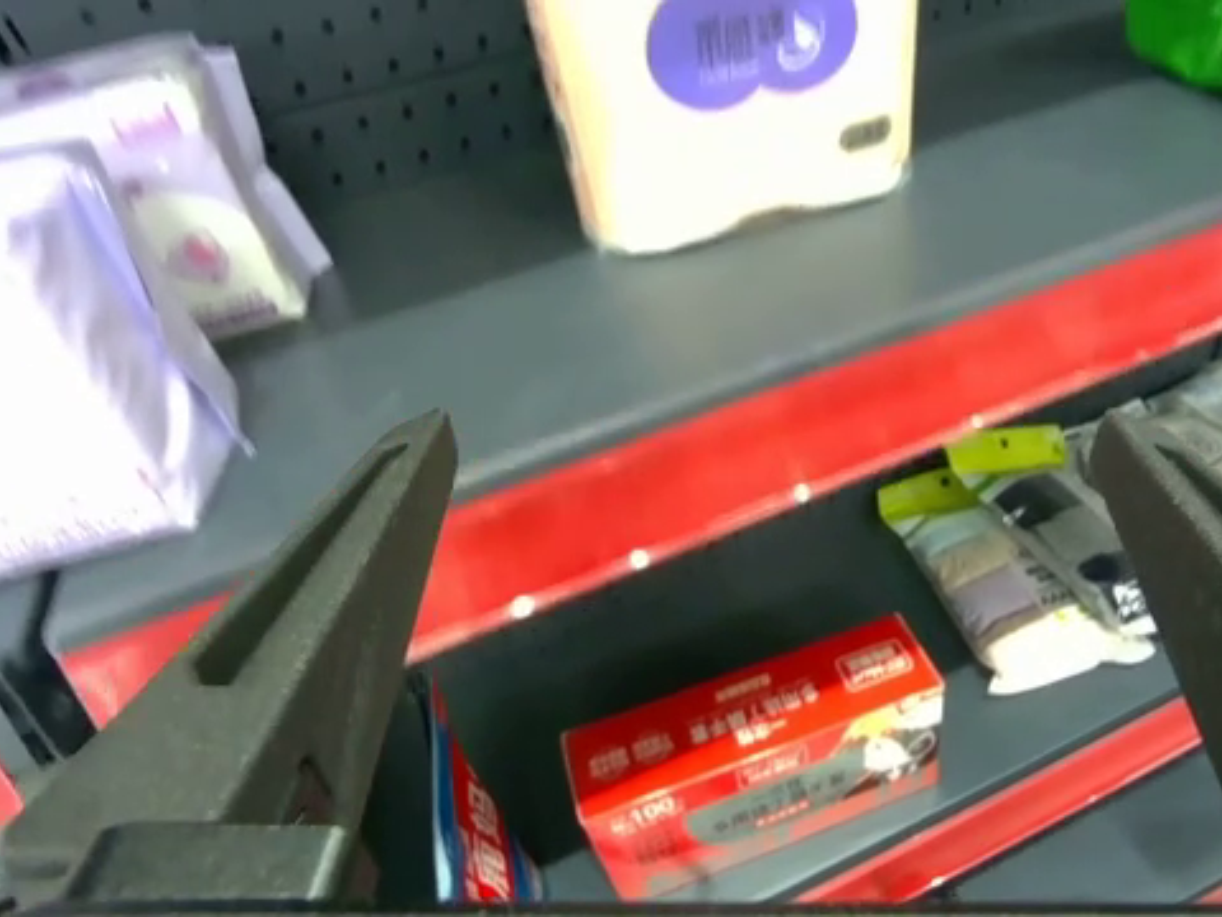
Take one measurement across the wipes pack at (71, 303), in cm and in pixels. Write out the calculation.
Actual size ≈ 13.0 cm
Edge pixels: (71, 146), (71, 559)
Size in pixels = 559 - 146 = 413 px
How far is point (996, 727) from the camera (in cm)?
62.6
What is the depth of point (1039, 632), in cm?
64.5
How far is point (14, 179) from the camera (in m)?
0.24
